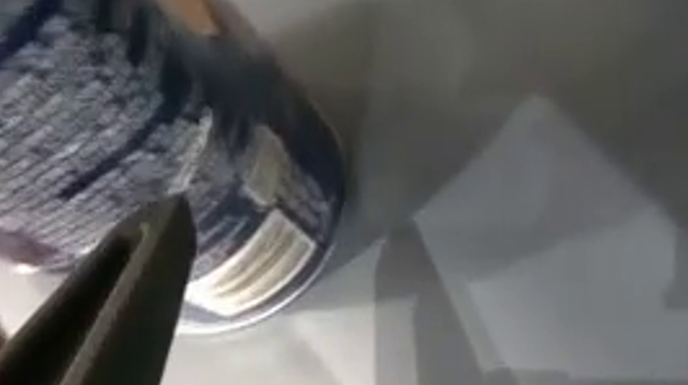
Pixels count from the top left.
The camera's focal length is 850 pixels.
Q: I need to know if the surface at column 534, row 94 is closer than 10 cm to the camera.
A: no
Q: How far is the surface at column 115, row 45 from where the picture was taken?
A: 11.8 cm
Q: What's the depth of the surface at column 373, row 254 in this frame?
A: 21.1 cm
